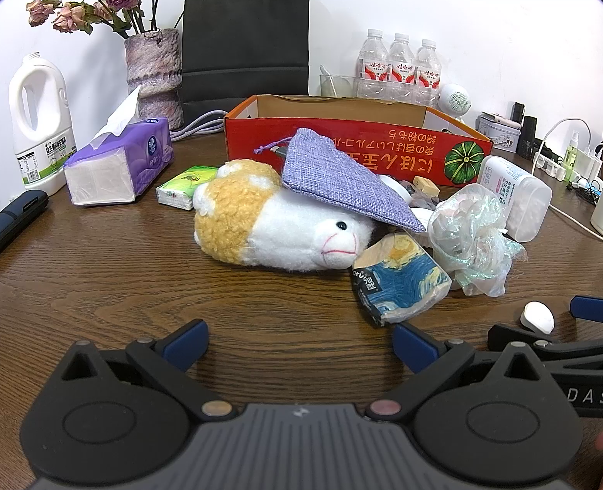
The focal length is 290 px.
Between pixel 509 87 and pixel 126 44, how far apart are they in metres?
0.920

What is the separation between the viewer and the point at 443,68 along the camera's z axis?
53.4cm

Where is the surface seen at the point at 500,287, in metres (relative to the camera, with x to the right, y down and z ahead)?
(0.134, 0.028, 0.159)

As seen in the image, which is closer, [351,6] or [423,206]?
[423,206]

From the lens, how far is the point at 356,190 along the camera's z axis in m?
0.178

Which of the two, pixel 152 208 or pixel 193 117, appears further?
pixel 193 117

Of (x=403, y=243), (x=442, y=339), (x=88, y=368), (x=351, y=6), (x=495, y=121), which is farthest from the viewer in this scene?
(x=495, y=121)

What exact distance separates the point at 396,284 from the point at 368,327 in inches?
1.16

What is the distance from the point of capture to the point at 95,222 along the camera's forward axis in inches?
9.83

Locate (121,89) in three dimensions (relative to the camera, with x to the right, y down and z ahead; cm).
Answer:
(-47.0, -41.0, 56.6)

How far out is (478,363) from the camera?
0.250ft

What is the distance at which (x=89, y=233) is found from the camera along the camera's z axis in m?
0.233

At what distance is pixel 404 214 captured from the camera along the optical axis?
178mm

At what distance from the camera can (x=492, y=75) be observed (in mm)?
516

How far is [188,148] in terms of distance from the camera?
0.432m

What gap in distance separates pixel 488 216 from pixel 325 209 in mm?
104

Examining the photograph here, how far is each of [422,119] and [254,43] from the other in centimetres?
34.6

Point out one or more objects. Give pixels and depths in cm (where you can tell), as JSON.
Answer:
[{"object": "detergent jug", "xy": [39, 122]}, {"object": "purple cloth pouch", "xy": [337, 184], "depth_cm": 17.6}, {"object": "green tissue pack", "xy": [184, 187], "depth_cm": 26.1}, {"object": "iridescent bag", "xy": [473, 234], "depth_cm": 15.3}, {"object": "purple tissue box", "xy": [118, 168], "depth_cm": 25.1}, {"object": "red cardboard box", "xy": [342, 128], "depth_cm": 28.5}]
